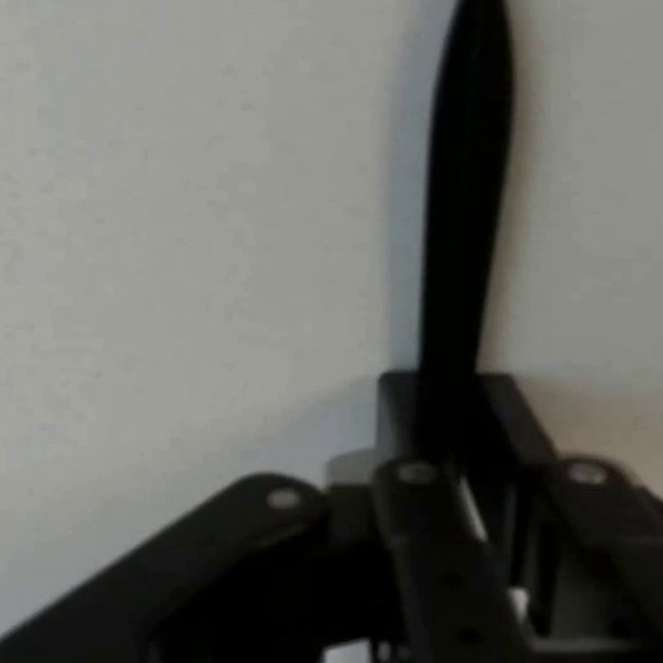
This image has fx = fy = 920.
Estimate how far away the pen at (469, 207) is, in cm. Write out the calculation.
Actual size ≈ 1.2 cm
Endpoints: (425, 204), (499, 210)
Size in the image = √((499 − 425)² + (210 − 204)²) = 74 px
Depth = focal length × actual size ÷ size in the image = 920 × 1.2 ÷ 74 = 14.9 cm
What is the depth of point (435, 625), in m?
0.090
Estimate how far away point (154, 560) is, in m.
0.107
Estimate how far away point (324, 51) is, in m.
0.149
